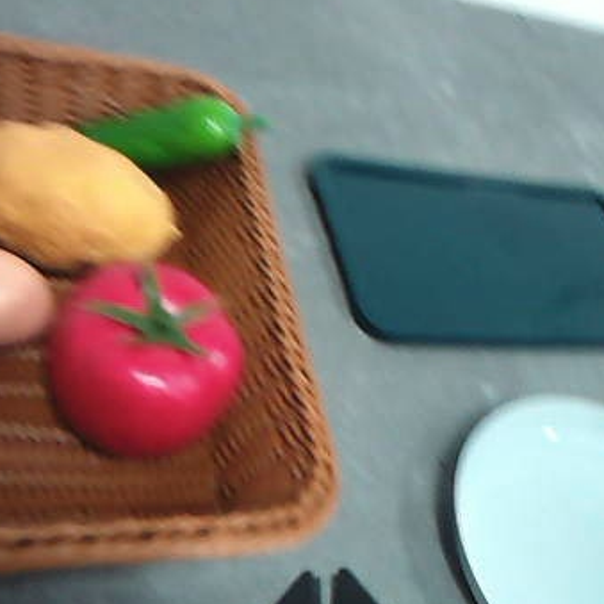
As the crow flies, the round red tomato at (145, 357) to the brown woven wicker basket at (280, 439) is 7 cm.
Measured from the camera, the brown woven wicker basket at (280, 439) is 35 cm away.
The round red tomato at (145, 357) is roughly 8 cm across.
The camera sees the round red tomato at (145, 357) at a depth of 31 cm.
